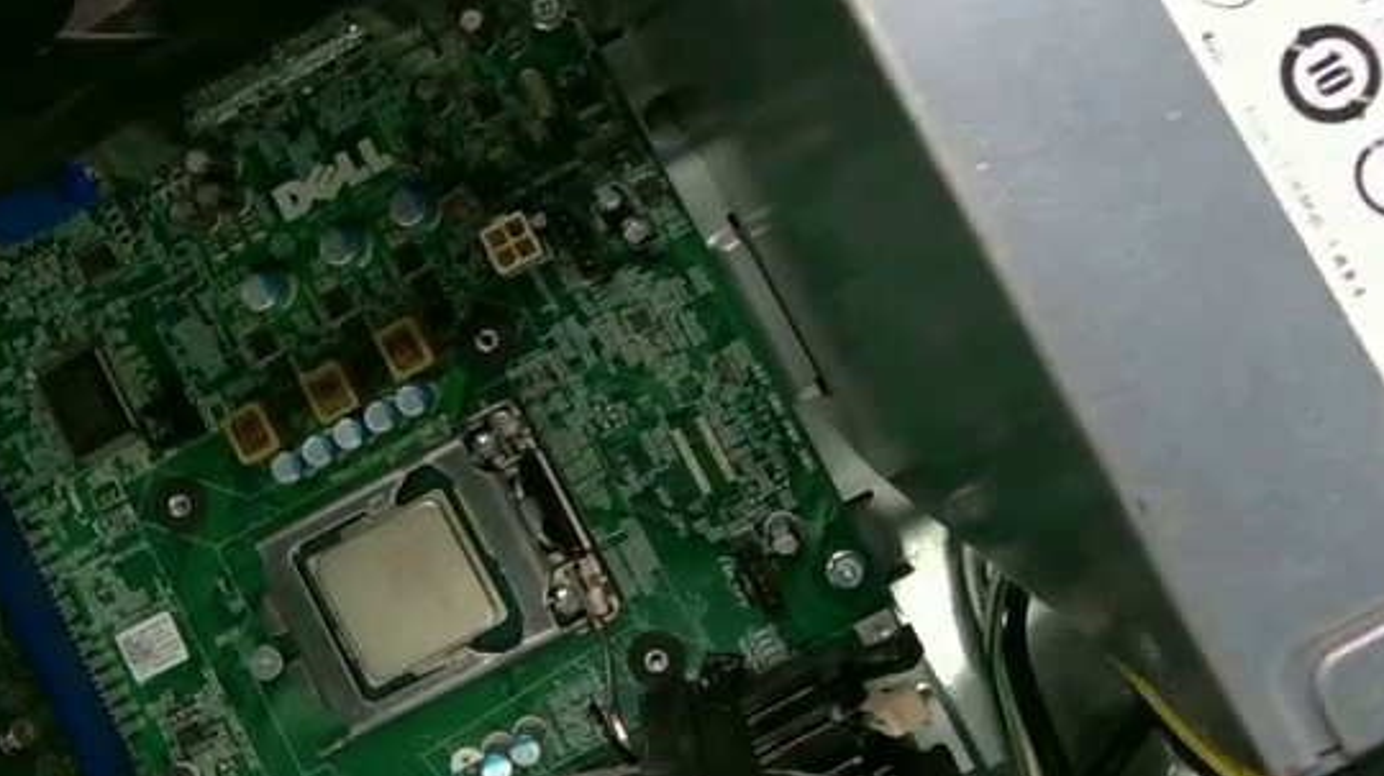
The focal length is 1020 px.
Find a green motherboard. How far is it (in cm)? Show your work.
Location: (390, 439)
Opposite edges: (57, 602), (714, 261)
Apparent size = sqrt((714 - 57)^2 + (602 - 261)^2) = 740 px
Real size: about 15.9 cm
Distance = focal length * real size / apparent size = 1020 * 15.9 / 740 = 21.9 cm
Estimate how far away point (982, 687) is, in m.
0.213
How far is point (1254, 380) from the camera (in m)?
0.068
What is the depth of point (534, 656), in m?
0.211
